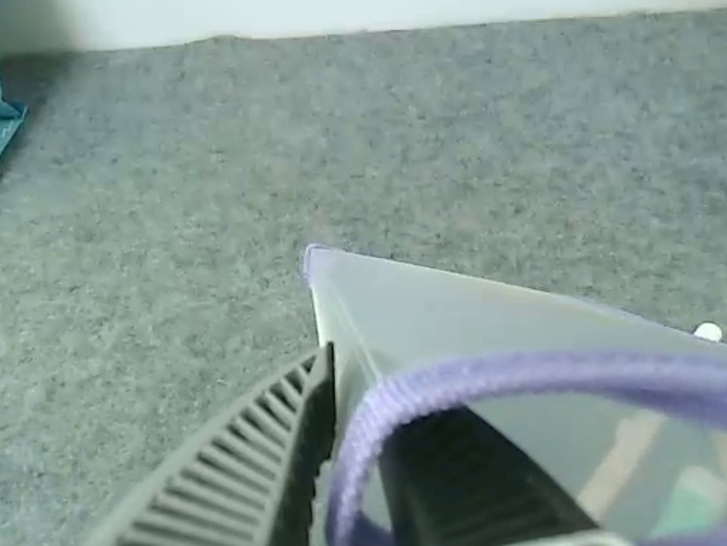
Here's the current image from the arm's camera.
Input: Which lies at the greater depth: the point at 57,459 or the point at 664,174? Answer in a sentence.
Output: Comparing how far the point at 57,459 and the point at 664,174 are from the camera, the farther is the point at 664,174.
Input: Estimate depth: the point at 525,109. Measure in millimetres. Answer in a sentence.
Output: From where the picture was taken, the point at 525,109 is about 430 mm away.
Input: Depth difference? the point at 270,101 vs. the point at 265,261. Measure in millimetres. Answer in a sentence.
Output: The extra depth of the point at 270,101 over the point at 265,261 is 86 mm.
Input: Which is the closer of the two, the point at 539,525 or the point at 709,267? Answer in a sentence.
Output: In the comparison between the point at 539,525 and the point at 709,267, the closer to the camera is the point at 539,525.
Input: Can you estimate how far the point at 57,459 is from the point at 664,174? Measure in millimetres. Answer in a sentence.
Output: The vector from the point at 664,174 to the point at 57,459 has a length of 364 mm.
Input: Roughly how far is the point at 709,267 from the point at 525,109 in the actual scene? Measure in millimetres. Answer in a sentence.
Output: The actual distance between the point at 709,267 and the point at 525,109 is close to 159 mm.
